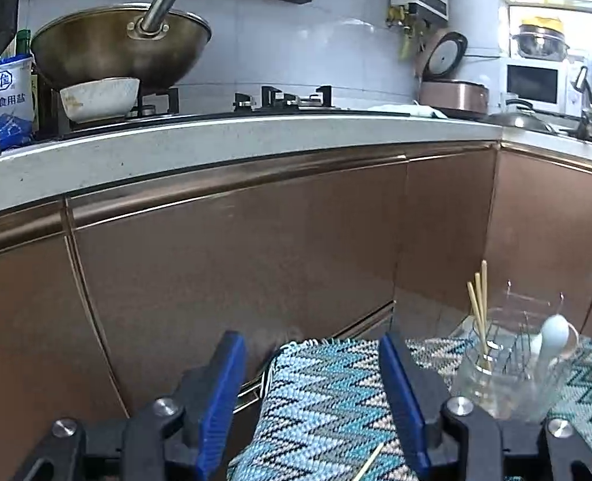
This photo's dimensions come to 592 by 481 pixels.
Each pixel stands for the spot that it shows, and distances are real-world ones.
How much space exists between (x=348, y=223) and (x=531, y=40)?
1448 mm

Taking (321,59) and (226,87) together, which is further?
(321,59)

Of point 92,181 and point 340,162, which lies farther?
point 340,162

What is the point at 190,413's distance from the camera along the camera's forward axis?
0.262 feet

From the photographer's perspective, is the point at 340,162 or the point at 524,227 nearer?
the point at 340,162

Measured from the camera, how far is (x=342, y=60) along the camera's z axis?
120.1 cm

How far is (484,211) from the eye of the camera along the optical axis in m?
1.036

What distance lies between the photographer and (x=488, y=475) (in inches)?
2.01

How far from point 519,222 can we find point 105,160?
3.830ft

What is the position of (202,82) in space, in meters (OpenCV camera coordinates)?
(-0.263, -0.442, 0.896)

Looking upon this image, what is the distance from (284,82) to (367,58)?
448mm

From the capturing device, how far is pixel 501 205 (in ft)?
3.435

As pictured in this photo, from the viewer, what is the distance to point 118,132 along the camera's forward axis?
0.296 m

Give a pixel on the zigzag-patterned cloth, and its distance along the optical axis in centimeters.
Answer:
(318, 412), 41.6 centimeters

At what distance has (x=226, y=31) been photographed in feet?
2.900

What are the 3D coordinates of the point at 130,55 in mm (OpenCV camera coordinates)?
(-241, -266, 419)

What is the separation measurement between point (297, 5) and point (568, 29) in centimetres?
128.4

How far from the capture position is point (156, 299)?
14.75 inches
